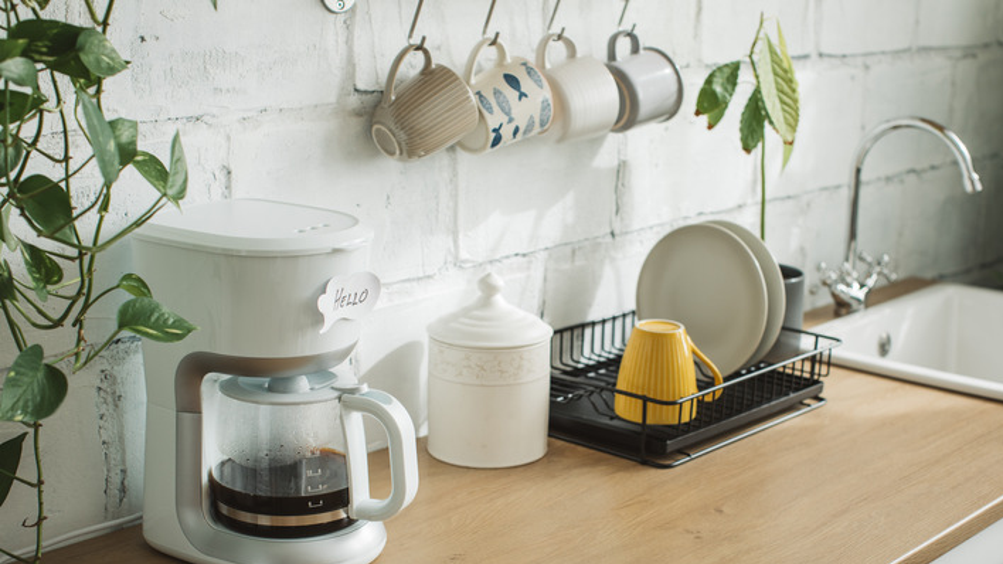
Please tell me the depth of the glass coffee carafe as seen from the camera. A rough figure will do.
1.5 meters

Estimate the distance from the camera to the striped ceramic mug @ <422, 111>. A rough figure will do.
1.6 meters

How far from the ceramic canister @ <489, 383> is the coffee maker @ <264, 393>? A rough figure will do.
0.3 meters

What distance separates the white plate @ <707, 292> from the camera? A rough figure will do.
1.9 meters

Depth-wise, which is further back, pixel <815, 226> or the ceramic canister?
Pixel <815, 226>

